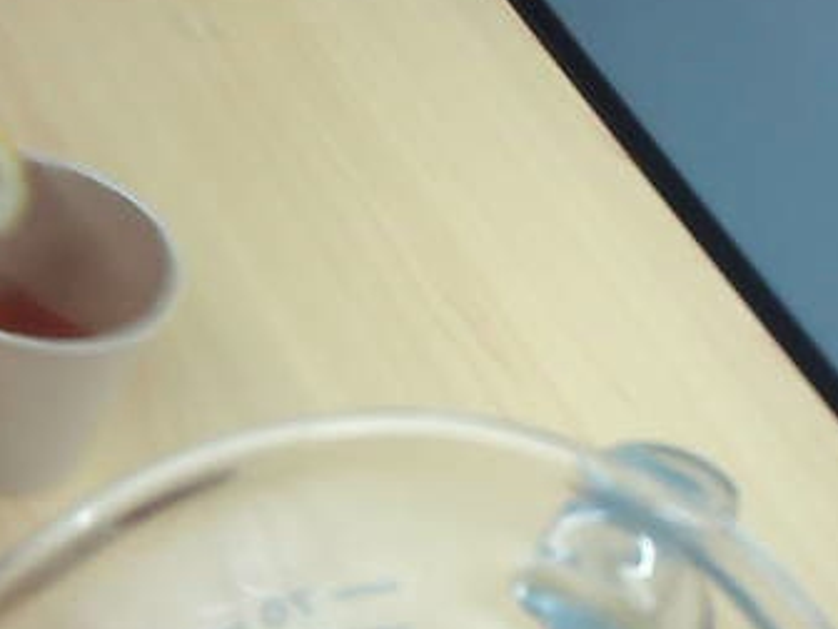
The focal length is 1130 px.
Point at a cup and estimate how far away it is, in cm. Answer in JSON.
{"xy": [41, 310], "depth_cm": 39.1}
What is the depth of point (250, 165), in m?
0.542
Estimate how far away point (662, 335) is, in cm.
60.6
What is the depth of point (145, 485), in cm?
40.8
